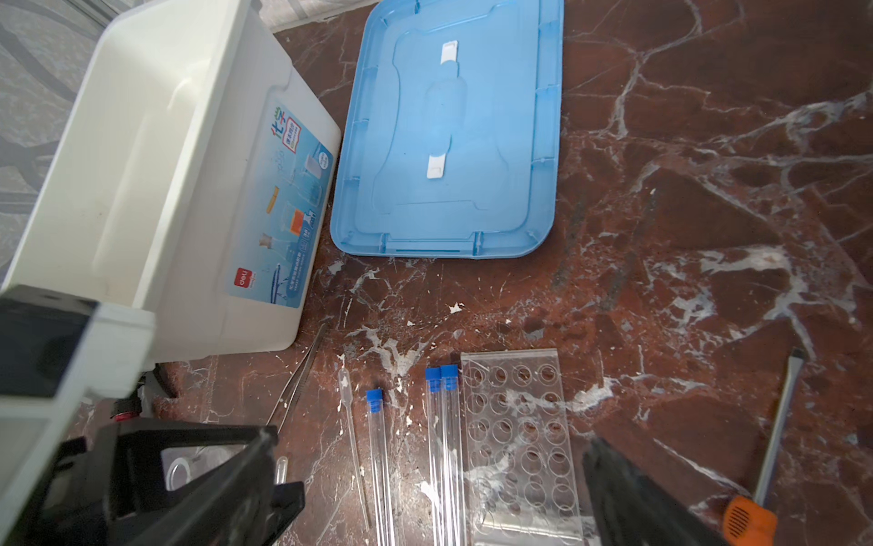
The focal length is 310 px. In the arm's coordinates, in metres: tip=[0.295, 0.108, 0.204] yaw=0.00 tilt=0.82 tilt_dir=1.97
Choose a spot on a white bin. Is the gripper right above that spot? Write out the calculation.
White bin: pixel (174, 224)
Going straight down, the gripper lands at: (507, 395)
Gap right in the picture ≈ -0.197 m
Gap up in the picture ≈ 0.114 m
Picture right, in the arm's axes = (cos(yaw), sin(yaw)) = (cos(0.00), sin(0.00)) = (1.000, 0.000)
Picture up, in the arm's axes = (-sin(yaw), cos(yaw)) = (0.000, 1.000)
Move = gap right × picture right + gap up × picture up = -0.197 × (1.000, 0.000) + 0.114 × (0.000, 1.000) = (-0.197, 0.114) m
Target = tip + move = (0.295, 0.108) + (-0.197, 0.114) = (0.098, 0.222) m
Distance to move = √((-0.197)² + 0.114²) = 0.228 m
Lined up (within 0.02 m)? 0.228 ≥ 0.02, so no
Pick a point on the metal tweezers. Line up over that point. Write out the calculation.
Metal tweezers: pixel (298, 378)
Going straight down, the gripper lands at: (507, 395)
Gap right in the picture ≈ -0.235 m
Gap up in the picture ≈ 0.012 m
Picture right, in the arm's axes = (cos(yaw), sin(yaw)) = (cos(0.00), sin(0.00)) = (1.000, 0.000)
Picture up, in the arm's axes = (-sin(yaw), cos(yaw)) = (0.000, 1.000)
Move = gap right × picture right + gap up × picture up = -0.235 × (1.000, 0.000) + 0.012 × (0.000, 1.000) = (-0.235, 0.012) m
Target = tip + move = (0.295, 0.108) + (-0.235, 0.012) = (0.060, 0.120) m
Distance to move = √((-0.235)² + 0.012²) = 0.235 m
Lined up before the move (within 0.02 m)? 0.235 ≥ 0.02, so no
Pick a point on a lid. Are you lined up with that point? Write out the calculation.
Lid: pixel (447, 175)
Going straight down, the gripper lands at: (507, 395)
Gap right in the picture ≈ -0.048 m
Gap up in the picture ≈ 0.210 m
Picture right, in the arm's axes = (cos(yaw), sin(yaw)) = (cos(0.00), sin(0.00)) = (1.000, 0.000)
Picture up, in the arm's axes = (-sin(yaw), cos(yaw)) = (0.000, 1.000)
Move = gap right × picture right + gap up × picture up = -0.048 × (1.000, 0.000) + 0.210 × (0.000, 1.000) = (-0.048, 0.210) m
Target = tip + move = (0.295, 0.108) + (-0.048, 0.210) = (0.247, 0.318) m
Distance to move = √((-0.048)² + 0.210²) = 0.215 m
Lined up (within 0.02 m)? 0.215 ≥ 0.02, so no
